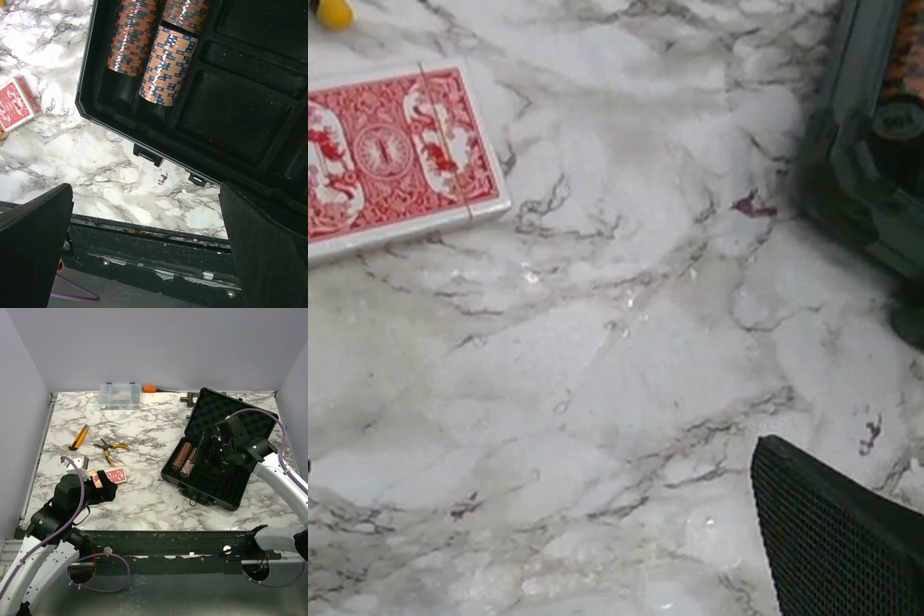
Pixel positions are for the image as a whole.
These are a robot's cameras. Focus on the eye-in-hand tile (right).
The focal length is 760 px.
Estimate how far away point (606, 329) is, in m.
0.340
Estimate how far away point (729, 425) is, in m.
0.361
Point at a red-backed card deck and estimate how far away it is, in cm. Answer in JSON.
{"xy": [376, 157], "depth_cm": 28.8}
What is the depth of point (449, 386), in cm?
31.0
